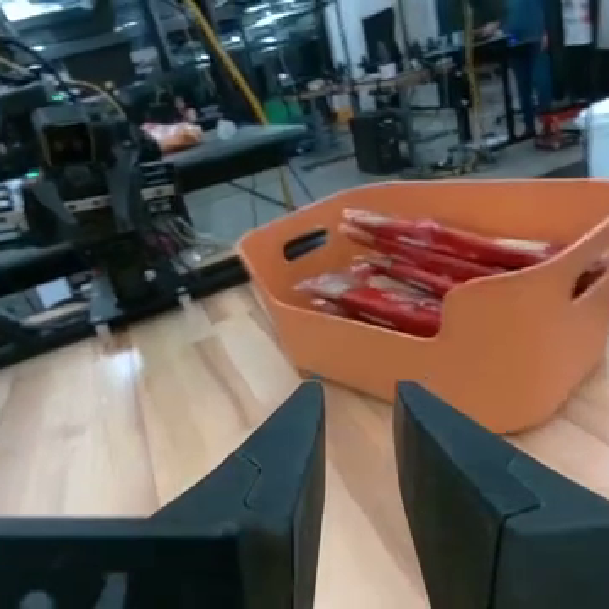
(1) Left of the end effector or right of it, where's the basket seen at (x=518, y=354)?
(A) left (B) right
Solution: B
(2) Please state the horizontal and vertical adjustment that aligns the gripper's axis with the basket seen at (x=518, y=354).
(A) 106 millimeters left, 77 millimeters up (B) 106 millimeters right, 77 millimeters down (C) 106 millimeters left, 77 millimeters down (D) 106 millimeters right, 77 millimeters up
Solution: B
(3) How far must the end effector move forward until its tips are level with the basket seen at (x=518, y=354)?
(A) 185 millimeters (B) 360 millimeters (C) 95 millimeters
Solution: A
